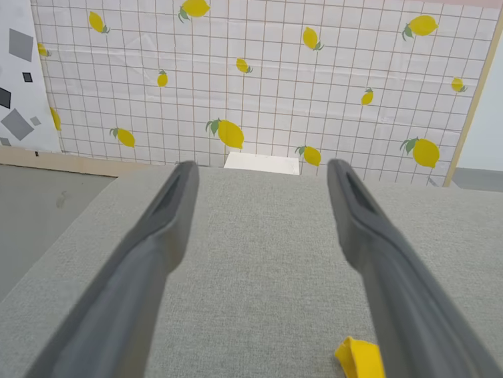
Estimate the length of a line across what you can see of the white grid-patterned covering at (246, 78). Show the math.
Actual size ≈ 121.5 cm
Edge pixels: (44, 63), (472, 96)
Size in the image = √((472 − 44)² + (96 − 63)²) = 429 px
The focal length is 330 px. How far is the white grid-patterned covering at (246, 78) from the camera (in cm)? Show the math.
Distance from the camera = focal length × actual size / size in the image = 330 × 121.5 / 429 = 93.5 cm
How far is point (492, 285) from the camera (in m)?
0.296
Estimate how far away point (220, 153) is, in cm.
101.7
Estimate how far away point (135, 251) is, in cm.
7.2
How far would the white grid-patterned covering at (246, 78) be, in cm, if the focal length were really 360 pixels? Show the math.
Distance from the camera = focal length × actual size / size in the image = 360 × 121.5 / 429 = 102.0 cm
